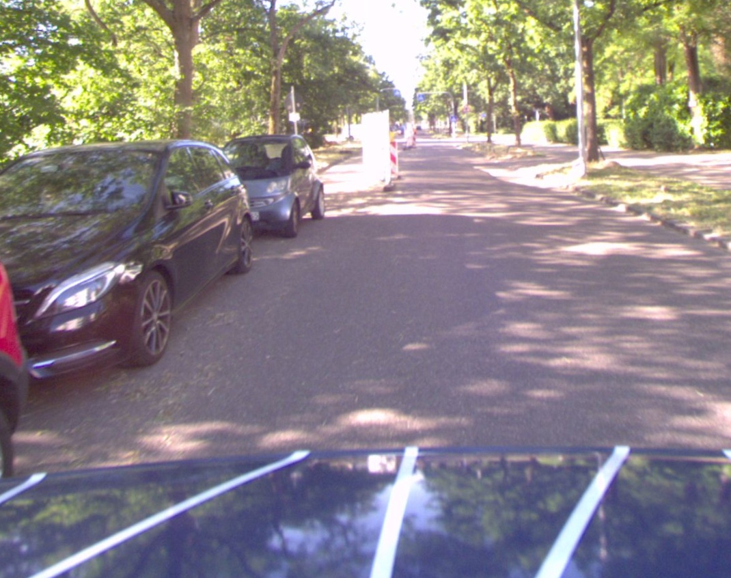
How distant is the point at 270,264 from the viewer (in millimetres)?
8314

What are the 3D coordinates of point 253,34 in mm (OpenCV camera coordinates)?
(-5922, -13347, 31289)

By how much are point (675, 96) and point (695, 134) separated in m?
1.85

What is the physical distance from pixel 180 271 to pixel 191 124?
10.8m

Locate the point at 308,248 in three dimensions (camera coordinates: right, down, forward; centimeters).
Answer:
(-79, -63, 919)

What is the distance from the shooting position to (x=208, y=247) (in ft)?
18.9

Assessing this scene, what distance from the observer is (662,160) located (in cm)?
2125

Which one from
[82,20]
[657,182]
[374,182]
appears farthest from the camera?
[82,20]

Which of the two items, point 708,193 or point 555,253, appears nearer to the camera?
point 555,253

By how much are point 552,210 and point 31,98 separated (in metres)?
9.43

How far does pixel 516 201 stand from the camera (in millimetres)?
13512

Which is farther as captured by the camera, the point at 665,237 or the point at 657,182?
the point at 657,182

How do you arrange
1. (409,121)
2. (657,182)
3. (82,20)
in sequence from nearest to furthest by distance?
(657,182), (82,20), (409,121)

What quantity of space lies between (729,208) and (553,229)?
11.0 feet

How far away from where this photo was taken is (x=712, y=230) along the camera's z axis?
8.96 meters

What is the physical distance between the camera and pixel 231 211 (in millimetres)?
6604

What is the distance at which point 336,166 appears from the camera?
92.1ft

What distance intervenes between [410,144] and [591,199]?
104 feet

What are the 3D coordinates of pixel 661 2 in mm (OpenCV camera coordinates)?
(9031, -8508, 16808)

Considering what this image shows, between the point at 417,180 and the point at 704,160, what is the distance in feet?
33.4

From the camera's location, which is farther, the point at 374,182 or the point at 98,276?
the point at 374,182

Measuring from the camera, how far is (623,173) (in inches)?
664

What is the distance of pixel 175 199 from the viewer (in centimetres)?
600
